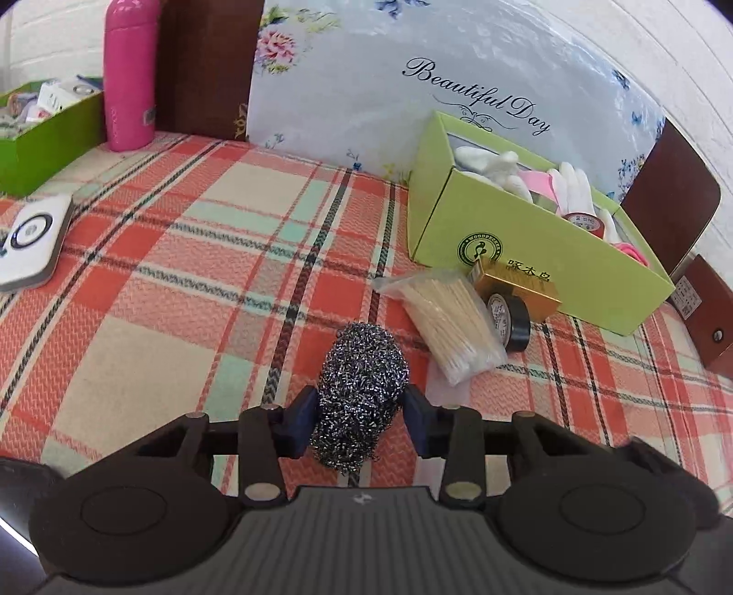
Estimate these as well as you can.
Q1. Work out whether the bag at [451, 324] or the gold box at [527, 292] is the more distant one.
A1. The gold box.

Q2. Is distance camera to the spot at pixel [183, 341] smaller than 0.25 m?
A2. Yep.

Q3. Nearer to camera: the steel wool scourer at [362, 389], or the plaid cloth at [183, 274]?
A3. The steel wool scourer.

Q4. Estimate how far the spot at pixel [443, 31] lies from the open light-green box at [527, 242] in the physical scene. (Unit: meters) A rough figure will do.
A4. 0.23 m.

